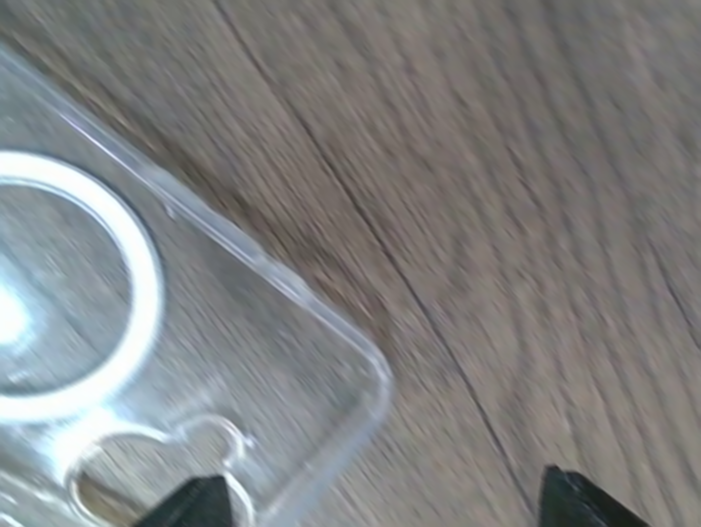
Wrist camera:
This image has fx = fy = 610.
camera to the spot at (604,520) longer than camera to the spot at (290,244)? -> no
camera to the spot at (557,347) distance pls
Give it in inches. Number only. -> 5.9
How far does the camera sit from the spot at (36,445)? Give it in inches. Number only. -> 5.3
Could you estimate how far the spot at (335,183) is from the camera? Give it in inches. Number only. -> 5.3
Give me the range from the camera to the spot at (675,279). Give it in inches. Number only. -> 6.0
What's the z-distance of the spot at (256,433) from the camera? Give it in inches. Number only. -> 5.6
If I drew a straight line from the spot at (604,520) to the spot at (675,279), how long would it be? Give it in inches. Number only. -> 4.0
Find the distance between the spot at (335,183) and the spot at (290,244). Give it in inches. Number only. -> 0.7
